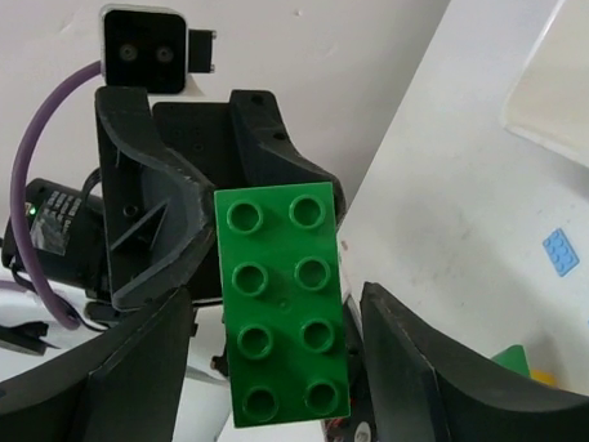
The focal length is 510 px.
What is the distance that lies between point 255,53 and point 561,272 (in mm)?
509

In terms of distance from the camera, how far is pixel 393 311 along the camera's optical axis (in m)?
0.118

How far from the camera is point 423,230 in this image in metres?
0.520

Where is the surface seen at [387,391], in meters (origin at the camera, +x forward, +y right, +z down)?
(0.109, 0.020, 0.037)

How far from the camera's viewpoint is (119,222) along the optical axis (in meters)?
0.209

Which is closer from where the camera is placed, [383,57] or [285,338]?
[285,338]

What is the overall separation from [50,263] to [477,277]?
1.030ft

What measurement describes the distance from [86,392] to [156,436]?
0.040 metres

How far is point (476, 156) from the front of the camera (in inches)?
18.56

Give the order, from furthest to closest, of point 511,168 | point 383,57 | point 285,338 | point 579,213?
point 383,57 → point 511,168 → point 579,213 → point 285,338

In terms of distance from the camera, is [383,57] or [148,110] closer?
[148,110]

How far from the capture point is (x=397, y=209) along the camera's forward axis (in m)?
0.589

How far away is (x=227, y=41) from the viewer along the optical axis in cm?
69.1

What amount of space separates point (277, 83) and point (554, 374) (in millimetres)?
537

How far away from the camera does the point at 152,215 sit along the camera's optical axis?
0.185 metres

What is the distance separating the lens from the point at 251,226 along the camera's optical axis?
13.4cm

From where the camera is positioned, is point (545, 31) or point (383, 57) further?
point (383, 57)

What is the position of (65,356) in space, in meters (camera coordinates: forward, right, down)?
(0.093, -0.043, 0.025)

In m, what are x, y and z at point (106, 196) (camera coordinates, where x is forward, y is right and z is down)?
(0.212, -0.078, -0.010)

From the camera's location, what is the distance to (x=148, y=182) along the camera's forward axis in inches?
8.01

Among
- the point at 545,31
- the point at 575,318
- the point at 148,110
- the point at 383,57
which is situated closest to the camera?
the point at 148,110

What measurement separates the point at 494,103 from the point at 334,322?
1.325ft

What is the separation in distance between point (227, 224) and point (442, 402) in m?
0.078
